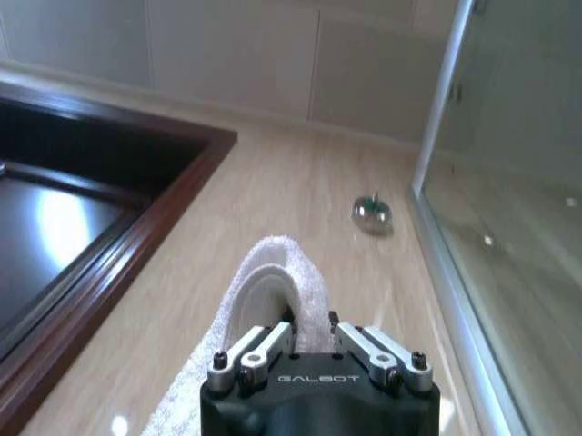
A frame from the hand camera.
Question: Find the distance between the surface at (275,217) and the camera. Answer in a sentence.
Answer: It's 62.2 cm away.

Question: Let me know how far beyond the surface at (85,303) the surface at (387,256) sits along the viewing direction. Answer in a sentence.
Answer: I'd say 18.9 cm.

Question: Which one's further back, the surface at (316,378) or the surface at (330,75)? Answer in a sentence.
Answer: The farther one is the surface at (330,75).

Question: Give me the depth of the surface at (387,61). Tell me briefly.
Answer: Estimated at 94.1 cm.

Question: In three-dimensional space, how far apart are the surface at (386,126) and the surface at (330,75)? Tell me briefly.
Answer: Around 23.3 cm, point to point.

